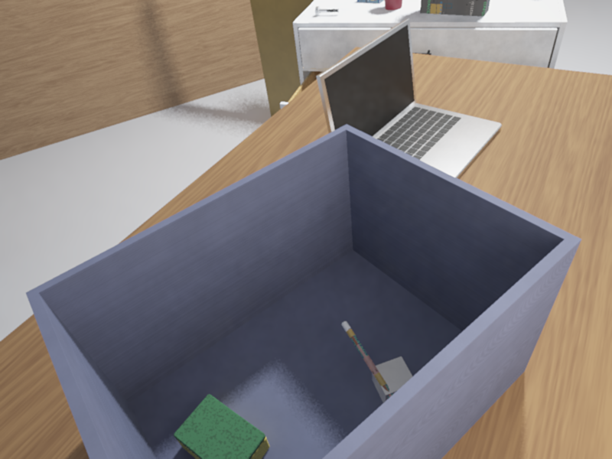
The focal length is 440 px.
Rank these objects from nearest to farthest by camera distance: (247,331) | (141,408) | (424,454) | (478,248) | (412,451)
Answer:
(412,451)
(424,454)
(478,248)
(141,408)
(247,331)

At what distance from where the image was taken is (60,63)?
2364 millimetres

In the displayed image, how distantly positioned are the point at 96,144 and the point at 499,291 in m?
2.545

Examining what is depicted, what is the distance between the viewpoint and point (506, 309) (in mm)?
337

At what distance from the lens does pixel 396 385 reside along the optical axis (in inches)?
19.62

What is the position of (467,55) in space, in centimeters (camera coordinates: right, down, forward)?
(48.0, -51.7, 130.7)

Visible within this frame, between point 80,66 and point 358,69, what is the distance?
2.161 metres

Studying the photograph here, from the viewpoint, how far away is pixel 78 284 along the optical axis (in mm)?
427

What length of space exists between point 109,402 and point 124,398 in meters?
0.131

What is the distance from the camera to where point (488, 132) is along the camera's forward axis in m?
0.888

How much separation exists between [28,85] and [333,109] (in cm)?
225.9

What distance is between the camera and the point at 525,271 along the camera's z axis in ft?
1.430

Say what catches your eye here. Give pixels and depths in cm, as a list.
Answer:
- laptop (393, 107): 94.3 cm
- sponge (220, 434): 47.6 cm
- pen (373, 368): 51.0 cm

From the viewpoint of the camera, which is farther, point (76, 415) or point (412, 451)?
point (412, 451)

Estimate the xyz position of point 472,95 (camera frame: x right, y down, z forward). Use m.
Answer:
(0.390, -0.315, 1.033)

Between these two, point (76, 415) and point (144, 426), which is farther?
point (144, 426)

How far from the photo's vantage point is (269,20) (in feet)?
6.810

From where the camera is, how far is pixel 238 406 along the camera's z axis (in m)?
0.531
